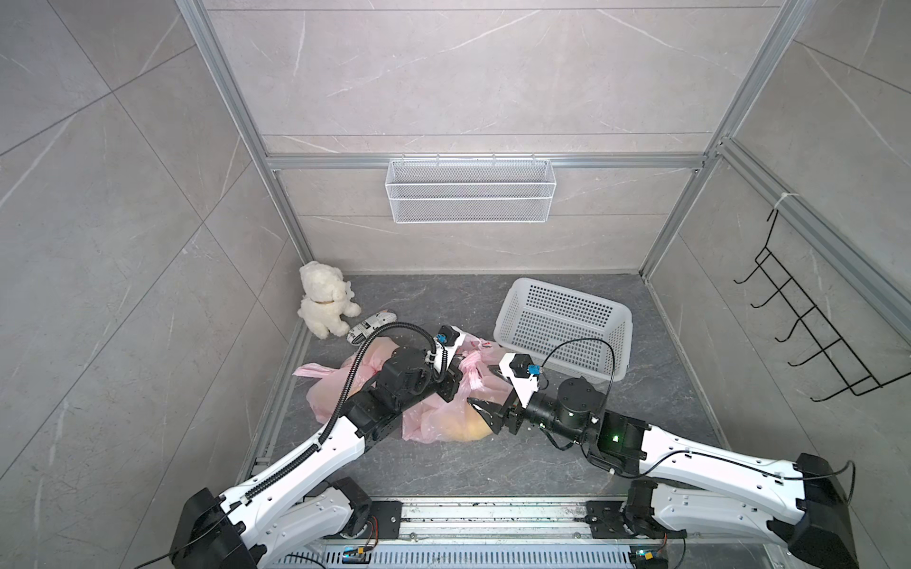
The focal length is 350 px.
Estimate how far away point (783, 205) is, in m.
0.710
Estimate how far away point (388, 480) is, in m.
0.807
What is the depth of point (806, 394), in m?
0.700
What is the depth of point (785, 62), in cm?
73.9
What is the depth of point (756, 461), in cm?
45.7
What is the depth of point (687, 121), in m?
0.880
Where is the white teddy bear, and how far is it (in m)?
(325, 306), 0.997 m
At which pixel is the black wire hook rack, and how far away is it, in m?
(859, 379), 0.590 m
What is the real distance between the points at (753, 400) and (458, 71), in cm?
104.5
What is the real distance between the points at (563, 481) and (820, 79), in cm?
96.4
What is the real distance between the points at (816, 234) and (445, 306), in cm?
88.8
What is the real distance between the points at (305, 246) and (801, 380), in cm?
134.3
